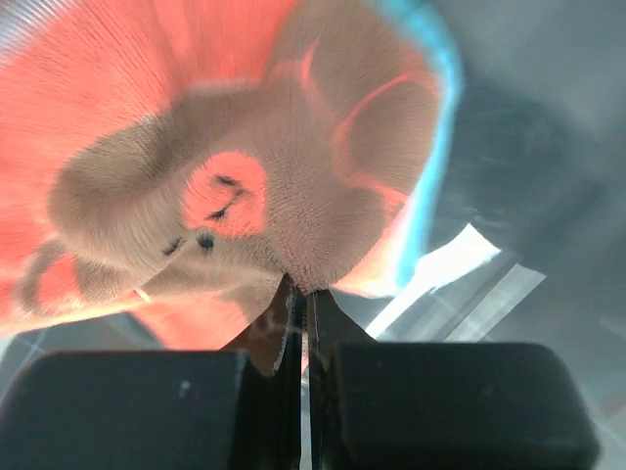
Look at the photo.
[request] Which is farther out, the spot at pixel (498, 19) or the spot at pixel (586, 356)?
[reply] spot at pixel (586, 356)
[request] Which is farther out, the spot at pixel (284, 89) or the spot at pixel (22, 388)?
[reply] spot at pixel (284, 89)
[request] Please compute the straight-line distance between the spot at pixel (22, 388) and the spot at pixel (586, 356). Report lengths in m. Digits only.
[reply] 0.317
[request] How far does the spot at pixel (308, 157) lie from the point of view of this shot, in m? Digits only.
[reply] 0.159
